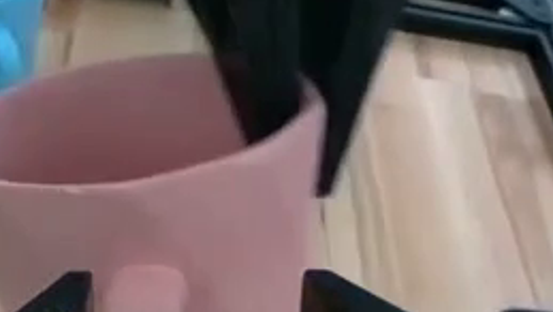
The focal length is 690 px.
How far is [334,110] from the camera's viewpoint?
6.80 inches

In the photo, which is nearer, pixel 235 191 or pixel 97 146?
pixel 235 191

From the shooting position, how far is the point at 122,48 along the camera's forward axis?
51.8 centimetres

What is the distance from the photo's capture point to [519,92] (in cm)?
61.7

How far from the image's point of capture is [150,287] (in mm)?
120

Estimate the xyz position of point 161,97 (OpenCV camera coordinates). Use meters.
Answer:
(-0.032, -0.016, 0.187)

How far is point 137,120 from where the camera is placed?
0.614 ft

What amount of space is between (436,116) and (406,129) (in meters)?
0.033

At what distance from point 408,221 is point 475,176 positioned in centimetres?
7.7

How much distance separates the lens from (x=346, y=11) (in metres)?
0.165

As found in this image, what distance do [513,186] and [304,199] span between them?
43.2cm

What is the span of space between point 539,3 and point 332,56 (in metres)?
0.558

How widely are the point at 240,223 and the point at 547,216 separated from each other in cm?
44.9

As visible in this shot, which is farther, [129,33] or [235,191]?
[129,33]

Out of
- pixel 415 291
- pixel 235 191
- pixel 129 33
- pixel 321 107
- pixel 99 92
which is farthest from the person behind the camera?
pixel 129 33

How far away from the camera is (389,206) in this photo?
1.627 ft

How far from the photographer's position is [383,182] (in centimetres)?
50.7

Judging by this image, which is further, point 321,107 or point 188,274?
point 321,107

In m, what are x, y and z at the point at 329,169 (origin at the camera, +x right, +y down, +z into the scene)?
(0.012, 0.004, 0.179)

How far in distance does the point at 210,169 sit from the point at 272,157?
0.014 meters

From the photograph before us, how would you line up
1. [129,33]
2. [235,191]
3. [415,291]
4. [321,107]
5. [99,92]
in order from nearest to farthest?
[235,191] → [321,107] → [99,92] → [415,291] → [129,33]

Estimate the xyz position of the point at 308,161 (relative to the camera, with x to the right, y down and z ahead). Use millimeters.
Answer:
(6, 1, 144)

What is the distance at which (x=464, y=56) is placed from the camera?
630 millimetres
